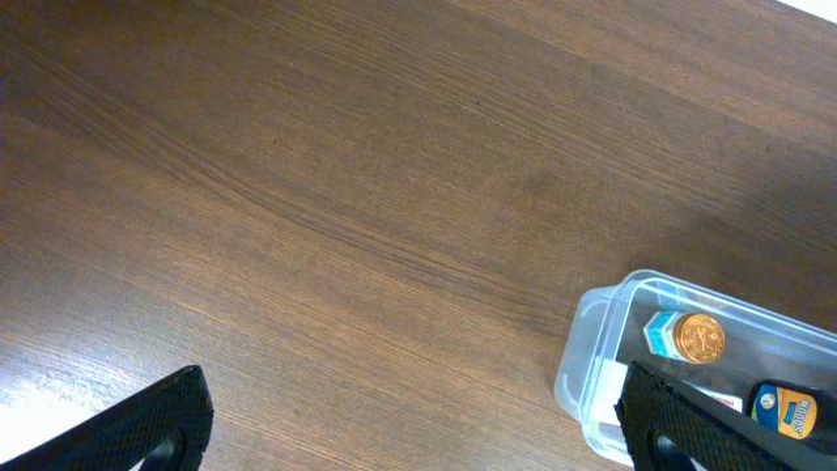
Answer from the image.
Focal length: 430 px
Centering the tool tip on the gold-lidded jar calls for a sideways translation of two hundred twenty-five millimetres to the right.
